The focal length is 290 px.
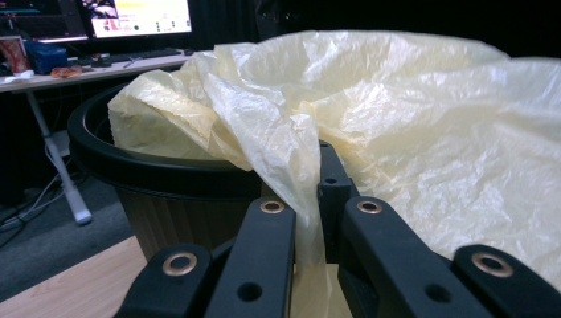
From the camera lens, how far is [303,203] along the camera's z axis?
0.271 feet

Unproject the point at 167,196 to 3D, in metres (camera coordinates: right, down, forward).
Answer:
(-0.046, 0.015, 0.118)

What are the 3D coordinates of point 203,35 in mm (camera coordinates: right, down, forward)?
(-571, -918, 2115)

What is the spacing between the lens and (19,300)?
36.9 centimetres

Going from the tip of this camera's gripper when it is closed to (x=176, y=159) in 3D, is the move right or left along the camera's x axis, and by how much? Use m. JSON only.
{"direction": "left", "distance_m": 0.053}

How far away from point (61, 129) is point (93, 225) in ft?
2.281

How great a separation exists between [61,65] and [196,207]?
155.3 centimetres

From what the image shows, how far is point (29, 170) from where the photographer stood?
5.576ft

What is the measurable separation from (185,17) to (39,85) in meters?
1.062

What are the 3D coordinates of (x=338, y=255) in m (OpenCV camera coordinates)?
(0.017, 0.029, 0.087)

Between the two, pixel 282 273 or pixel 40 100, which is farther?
pixel 40 100

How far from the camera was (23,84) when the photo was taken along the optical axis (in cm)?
113.1

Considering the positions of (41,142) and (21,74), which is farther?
(41,142)

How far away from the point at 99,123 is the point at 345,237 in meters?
0.196

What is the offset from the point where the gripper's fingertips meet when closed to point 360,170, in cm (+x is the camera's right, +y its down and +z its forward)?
(3.0, -0.2, 2.8)

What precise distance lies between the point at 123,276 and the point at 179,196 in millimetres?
365

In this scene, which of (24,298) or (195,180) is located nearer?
(195,180)

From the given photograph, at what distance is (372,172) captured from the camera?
0.142 metres

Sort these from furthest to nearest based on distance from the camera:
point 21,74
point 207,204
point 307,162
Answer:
point 21,74
point 207,204
point 307,162

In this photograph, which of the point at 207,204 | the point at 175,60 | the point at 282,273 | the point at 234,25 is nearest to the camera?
the point at 282,273

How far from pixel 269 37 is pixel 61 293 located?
1.324 metres

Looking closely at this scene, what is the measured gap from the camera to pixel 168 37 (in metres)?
1.935

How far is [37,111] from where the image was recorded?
4.839ft

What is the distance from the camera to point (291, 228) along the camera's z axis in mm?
68

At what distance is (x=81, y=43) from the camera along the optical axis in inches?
62.21

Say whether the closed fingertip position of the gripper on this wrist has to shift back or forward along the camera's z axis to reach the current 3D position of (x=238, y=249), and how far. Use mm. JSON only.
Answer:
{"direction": "back", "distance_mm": 54}

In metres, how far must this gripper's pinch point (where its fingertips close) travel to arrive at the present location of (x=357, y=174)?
0.039
